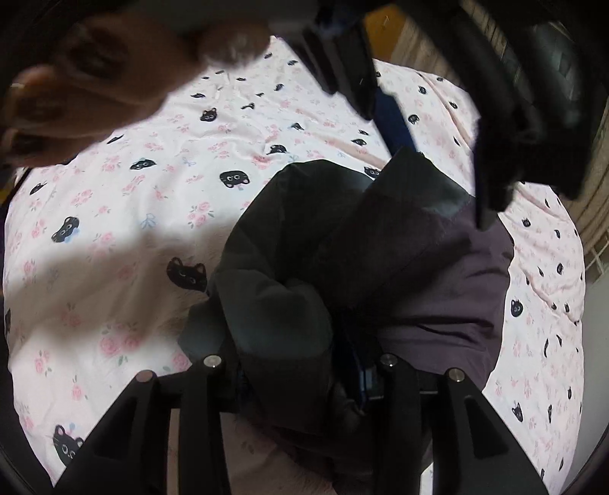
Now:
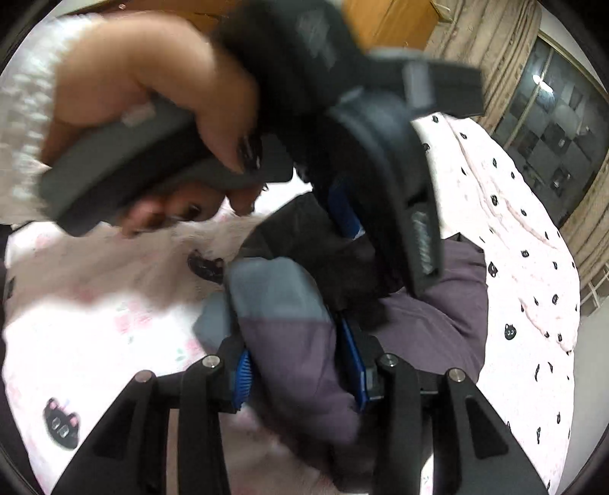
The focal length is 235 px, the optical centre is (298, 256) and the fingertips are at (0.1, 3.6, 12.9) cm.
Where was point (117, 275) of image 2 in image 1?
[100, 296]
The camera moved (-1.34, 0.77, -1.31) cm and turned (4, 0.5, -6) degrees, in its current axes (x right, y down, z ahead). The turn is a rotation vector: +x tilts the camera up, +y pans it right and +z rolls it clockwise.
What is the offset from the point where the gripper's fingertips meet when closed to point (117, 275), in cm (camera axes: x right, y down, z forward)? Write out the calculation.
Same point in image 1: (100, 296)
Lens distortion: too large to triangulate
Depth ≈ 12.6 cm
Right of the camera ≈ -12.4 cm
Down from the camera ≈ 1.3 cm
Offset = (right, down, depth) − fingertips = (-12.4, 1.3, 12.6) − (0.1, 3.6, 12.9) = (-12.5, -2.3, -0.3) cm
Between the fingers? no
